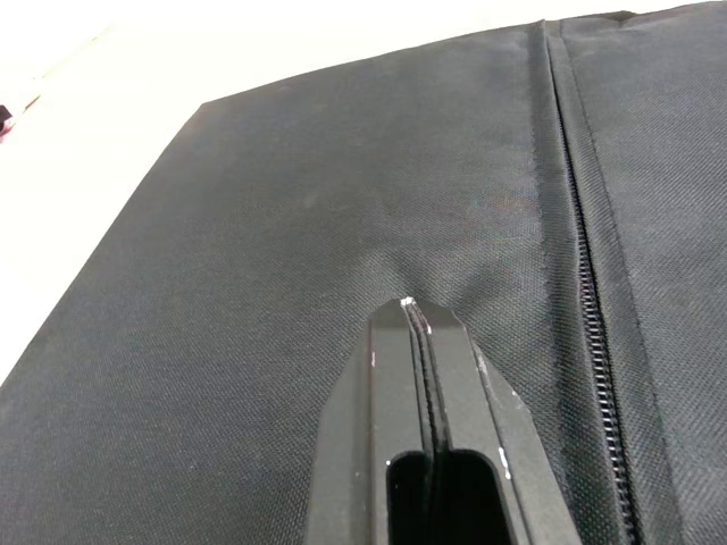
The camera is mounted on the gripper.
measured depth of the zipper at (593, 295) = 11 cm.
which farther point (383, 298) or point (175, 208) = Point (175, 208).
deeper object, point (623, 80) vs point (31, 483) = Point (623, 80).
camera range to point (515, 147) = 16 cm.
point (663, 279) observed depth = 11 cm.
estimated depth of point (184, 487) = 12 cm.
